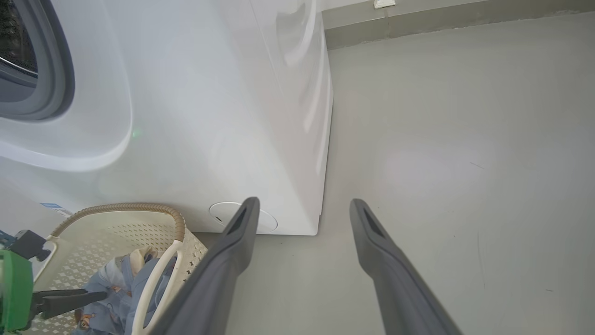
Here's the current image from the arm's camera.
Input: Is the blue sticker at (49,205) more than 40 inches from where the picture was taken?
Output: No.
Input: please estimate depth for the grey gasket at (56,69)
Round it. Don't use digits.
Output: Eight inches.
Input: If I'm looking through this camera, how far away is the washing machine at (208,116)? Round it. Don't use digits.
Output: Eight inches.
